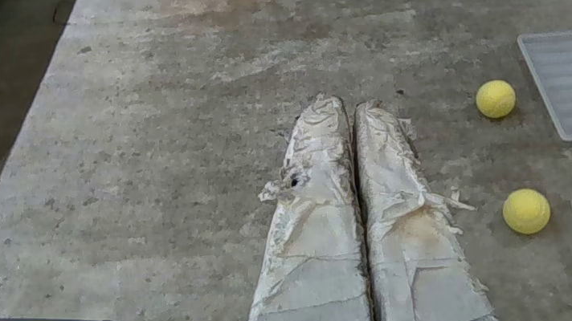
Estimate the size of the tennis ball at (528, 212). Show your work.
Actual span ≈ 6.4 cm
Endpoints: (505, 201), (547, 222)
Span in pixels = sqrt((547 - 505)^2 + (222 - 201)^2) = 47 px
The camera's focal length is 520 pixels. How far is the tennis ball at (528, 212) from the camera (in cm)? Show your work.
Distance from the camera = focal length * actual span / span in pixels = 520 * 6.4 / 47 = 70.8 cm
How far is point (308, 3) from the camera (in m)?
1.134
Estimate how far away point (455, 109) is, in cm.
92.0
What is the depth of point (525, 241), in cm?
76.5
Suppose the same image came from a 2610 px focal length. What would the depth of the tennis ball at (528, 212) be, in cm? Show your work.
Distance from the camera = focal length * actual span / span in pixels = 2610 * 6.4 / 47 = 355.4 cm
